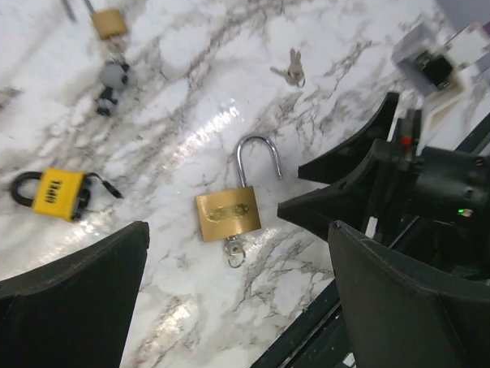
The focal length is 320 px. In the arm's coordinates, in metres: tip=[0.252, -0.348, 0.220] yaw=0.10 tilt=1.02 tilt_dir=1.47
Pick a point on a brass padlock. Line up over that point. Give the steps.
Brass padlock: at (228, 213)
Spot straight below the gripper: (186, 225)
Gap right in the picture ~ 0.043 m
Gap up in the picture ~ 0.013 m
Picture right, in the arm's axes = (cos(yaw), sin(yaw)) = (cos(0.10), sin(0.10)) = (0.995, 0.100)
Picture up, in the arm's axes = (-sin(yaw), cos(yaw)) = (-0.100, 0.995)
Move = gap right * picture right + gap up * picture up = 0.043 * (0.995, 0.100) + 0.013 * (-0.100, 0.995) = (0.041, 0.017) m
Target = tip + move = (0.252, -0.348) + (0.041, 0.017) = (0.293, -0.331) m
Length of the move = sqrt(0.041**2 + 0.017**2) = 0.044 m
Lined up to begin with (within 0.02 m)? 0.044 >= 0.02, so no
